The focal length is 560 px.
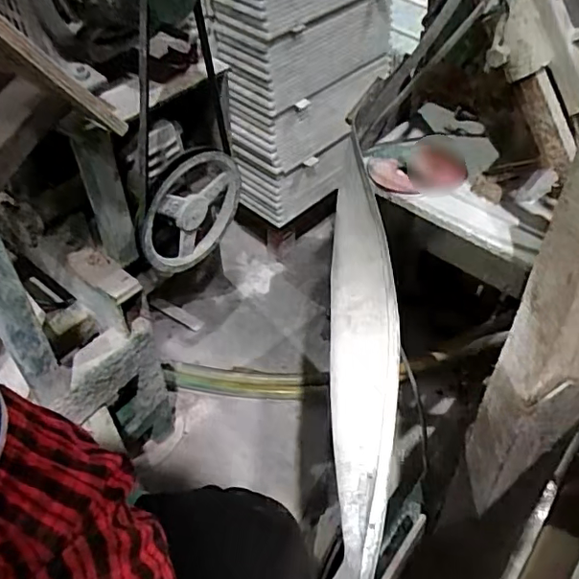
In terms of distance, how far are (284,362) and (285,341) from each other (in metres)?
0.06

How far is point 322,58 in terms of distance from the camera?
114.0 cm

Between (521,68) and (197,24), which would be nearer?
(521,68)

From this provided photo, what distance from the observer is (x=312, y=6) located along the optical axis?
3.420ft

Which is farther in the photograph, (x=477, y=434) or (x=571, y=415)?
(x=477, y=434)

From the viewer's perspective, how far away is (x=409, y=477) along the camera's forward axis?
1076 millimetres

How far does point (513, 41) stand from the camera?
0.55 meters

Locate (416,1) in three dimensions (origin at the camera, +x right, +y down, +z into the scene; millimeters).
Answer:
(345, -781, 1515)

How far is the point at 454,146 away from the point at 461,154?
0.02m

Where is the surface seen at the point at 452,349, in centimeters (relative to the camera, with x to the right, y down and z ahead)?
(36.4, 13.4, 124.5)

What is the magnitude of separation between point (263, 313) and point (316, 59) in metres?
0.60

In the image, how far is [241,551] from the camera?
36.5cm

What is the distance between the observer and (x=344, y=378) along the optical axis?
614 mm

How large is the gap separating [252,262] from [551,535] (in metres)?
0.95

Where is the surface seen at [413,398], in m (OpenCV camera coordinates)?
(0.280, 0.246, 1.262)

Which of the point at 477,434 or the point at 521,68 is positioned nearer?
the point at 521,68

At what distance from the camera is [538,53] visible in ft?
1.84

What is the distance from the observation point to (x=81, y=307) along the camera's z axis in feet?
3.00

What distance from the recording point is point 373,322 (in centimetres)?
63.1

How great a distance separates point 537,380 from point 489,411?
0.11 metres

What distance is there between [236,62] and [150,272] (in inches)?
17.22

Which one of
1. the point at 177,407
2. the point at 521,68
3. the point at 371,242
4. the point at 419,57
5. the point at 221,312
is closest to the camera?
the point at 521,68

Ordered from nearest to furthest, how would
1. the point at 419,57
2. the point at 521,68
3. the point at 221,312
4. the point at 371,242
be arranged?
the point at 521,68
the point at 419,57
the point at 371,242
the point at 221,312
